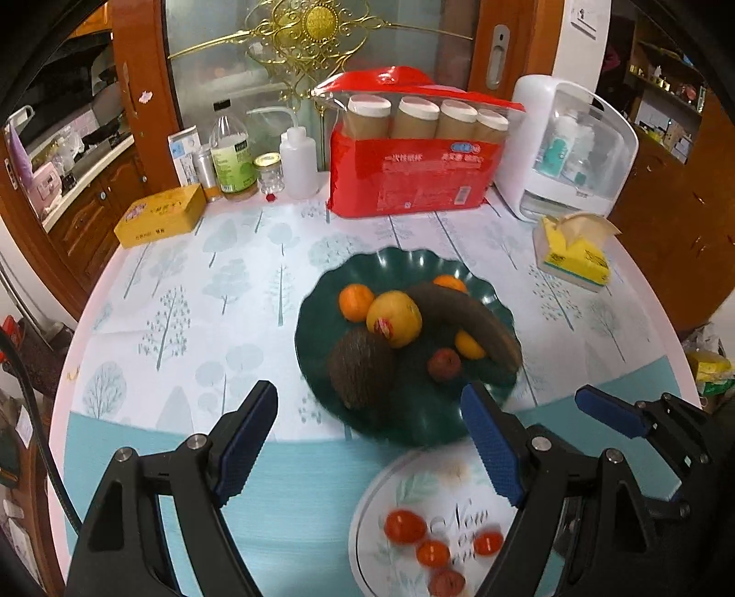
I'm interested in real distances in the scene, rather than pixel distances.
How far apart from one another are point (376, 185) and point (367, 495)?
38.2 centimetres

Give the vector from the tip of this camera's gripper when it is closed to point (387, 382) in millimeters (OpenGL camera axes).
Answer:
(19, -26, -106)

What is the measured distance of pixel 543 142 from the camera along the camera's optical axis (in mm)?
330

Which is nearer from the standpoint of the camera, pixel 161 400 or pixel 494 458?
pixel 494 458

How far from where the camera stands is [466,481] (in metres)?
0.220

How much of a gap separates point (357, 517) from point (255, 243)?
380 millimetres

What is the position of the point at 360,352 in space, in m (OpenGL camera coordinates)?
(-0.004, -0.034, -0.232)

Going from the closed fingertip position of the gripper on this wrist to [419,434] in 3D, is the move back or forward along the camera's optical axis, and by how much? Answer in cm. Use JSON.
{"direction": "forward", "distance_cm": 10.2}

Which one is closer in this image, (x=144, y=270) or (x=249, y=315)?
(x=249, y=315)

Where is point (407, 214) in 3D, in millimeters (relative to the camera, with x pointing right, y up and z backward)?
(69, 161, -450)

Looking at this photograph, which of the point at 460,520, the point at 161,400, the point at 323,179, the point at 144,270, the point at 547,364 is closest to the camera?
the point at 460,520

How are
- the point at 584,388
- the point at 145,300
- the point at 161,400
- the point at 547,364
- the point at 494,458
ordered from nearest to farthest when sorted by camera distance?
the point at 494,458, the point at 584,388, the point at 161,400, the point at 547,364, the point at 145,300

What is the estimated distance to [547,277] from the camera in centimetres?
38.2

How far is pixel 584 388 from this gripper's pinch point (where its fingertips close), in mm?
140

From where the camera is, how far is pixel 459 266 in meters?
0.344

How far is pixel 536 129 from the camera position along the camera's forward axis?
32.4 centimetres

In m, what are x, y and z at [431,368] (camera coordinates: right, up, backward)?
(0.063, -0.056, -0.263)

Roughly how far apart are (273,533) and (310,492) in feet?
0.187

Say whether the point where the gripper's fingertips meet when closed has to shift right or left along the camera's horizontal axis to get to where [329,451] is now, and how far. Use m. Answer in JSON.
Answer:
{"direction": "left", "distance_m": 0.034}

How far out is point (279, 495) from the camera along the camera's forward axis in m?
0.208

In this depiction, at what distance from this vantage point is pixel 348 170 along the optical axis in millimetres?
352

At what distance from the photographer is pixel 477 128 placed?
335 millimetres

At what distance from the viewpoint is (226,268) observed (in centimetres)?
36.5

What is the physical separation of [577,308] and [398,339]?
12.25 inches

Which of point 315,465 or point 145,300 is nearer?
point 315,465

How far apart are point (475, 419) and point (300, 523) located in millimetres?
202

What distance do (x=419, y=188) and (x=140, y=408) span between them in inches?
19.12
